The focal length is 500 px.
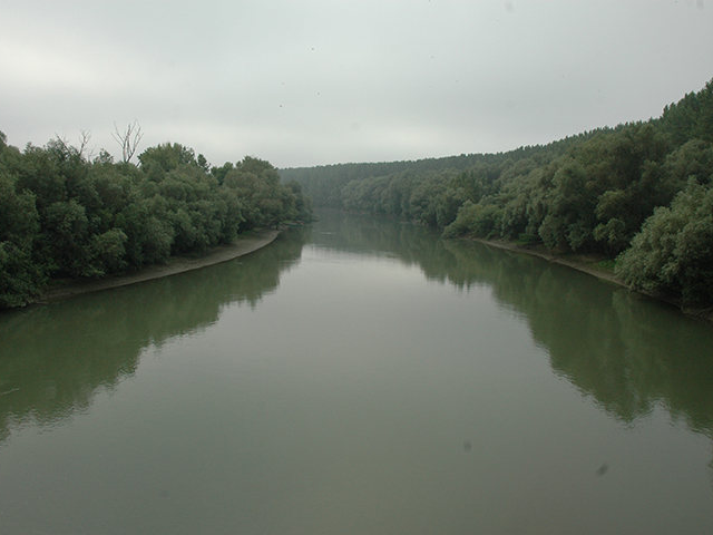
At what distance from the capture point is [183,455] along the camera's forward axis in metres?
10.9

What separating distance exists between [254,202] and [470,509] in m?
55.9

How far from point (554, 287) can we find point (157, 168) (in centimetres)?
3566

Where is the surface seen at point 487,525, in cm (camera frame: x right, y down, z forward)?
(229, 452, 888)

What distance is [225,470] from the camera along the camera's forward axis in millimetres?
10285

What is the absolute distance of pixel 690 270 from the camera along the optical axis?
73.5ft

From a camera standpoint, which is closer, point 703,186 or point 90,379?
point 90,379

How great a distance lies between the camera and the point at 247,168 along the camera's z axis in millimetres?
76157

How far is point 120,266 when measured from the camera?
30.3 meters

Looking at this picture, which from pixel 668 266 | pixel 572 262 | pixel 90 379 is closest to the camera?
pixel 90 379

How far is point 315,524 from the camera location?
343 inches

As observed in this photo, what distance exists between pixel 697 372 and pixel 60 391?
2003 centimetres

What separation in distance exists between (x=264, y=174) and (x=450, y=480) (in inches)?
2679

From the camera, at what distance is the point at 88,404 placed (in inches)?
535

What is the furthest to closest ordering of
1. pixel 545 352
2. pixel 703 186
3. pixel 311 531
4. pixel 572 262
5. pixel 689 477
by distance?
pixel 572 262
pixel 703 186
pixel 545 352
pixel 689 477
pixel 311 531

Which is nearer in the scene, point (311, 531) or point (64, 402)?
point (311, 531)

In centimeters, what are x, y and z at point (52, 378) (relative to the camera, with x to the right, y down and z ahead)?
(-939, 343, 1546)

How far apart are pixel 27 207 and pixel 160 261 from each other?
12553 mm

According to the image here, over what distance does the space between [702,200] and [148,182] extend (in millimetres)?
36521

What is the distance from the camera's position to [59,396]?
14.1 metres

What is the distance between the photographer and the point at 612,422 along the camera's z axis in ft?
43.0

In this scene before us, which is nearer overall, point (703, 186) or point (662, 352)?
point (662, 352)

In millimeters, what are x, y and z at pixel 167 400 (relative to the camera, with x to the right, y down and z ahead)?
(-5219, 3676, 13853)
